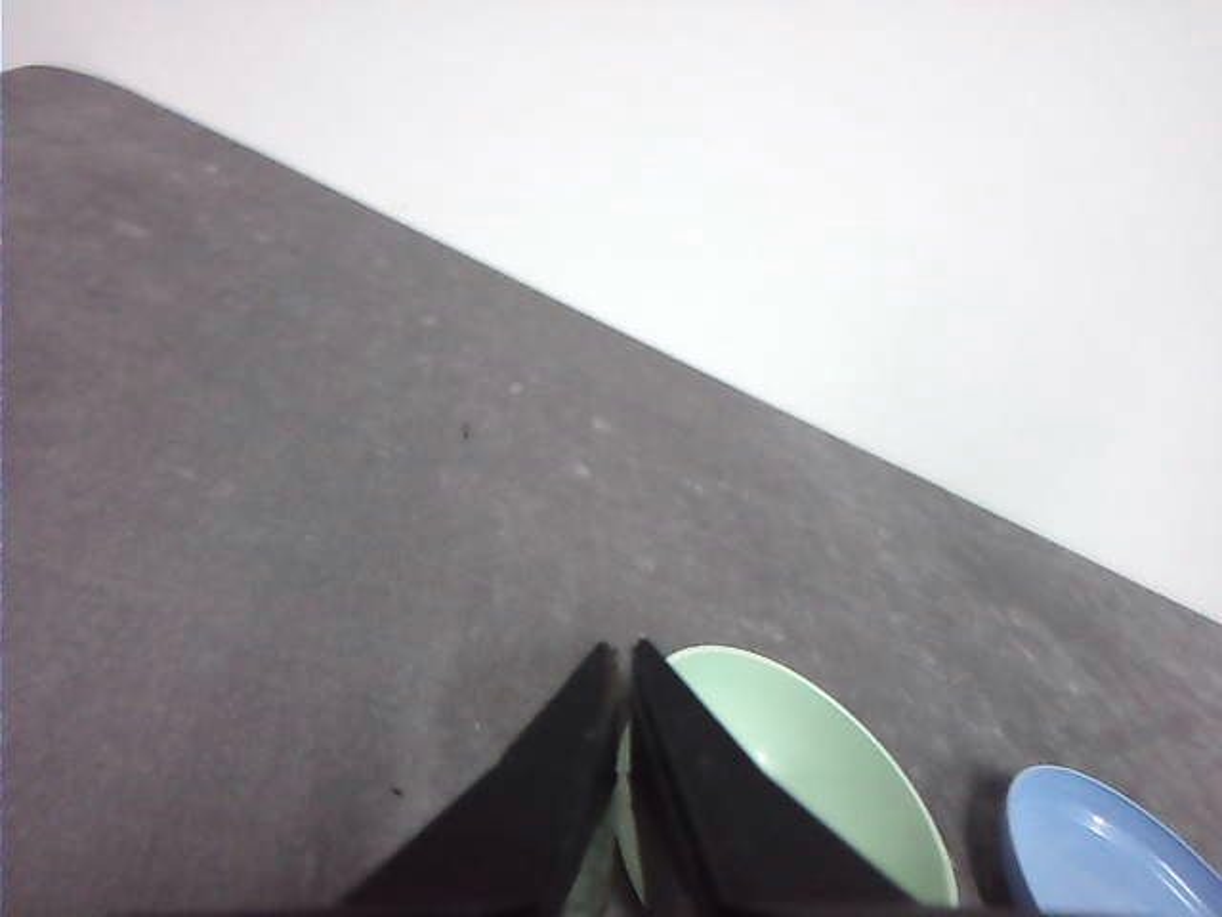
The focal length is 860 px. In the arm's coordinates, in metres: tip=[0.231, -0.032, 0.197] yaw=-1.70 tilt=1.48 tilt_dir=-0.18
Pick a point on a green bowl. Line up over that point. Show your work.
Green bowl: pixel (821, 782)
Going straight down, the gripper lands: below the picture
Error right in the picture ≈ 0.168 m
Error up in the picture ≈ 0.169 m
Picture right, in the arm's axes = (cos(yaw), sin(yaw)) = (cos(-1.70), sin(-1.70)) = (-0.129, -0.992)
Picture up, in the arm's axes = (-sin(yaw), cos(yaw)) = (0.992, -0.129)
Move = error right × picture right + error up × picture up = 0.168 × (-0.129, -0.992) + 0.169 × (0.992, -0.129) = (0.146, -0.188) m
Goal = tip + move = (0.231, -0.032) + (0.146, -0.188) = (0.377, -0.220) m
Length of the move = √(0.146² + (-0.188)²) = 0.238 m
Lined up already (within 0.02 m)? 0.238 ≥ 0.02, so no
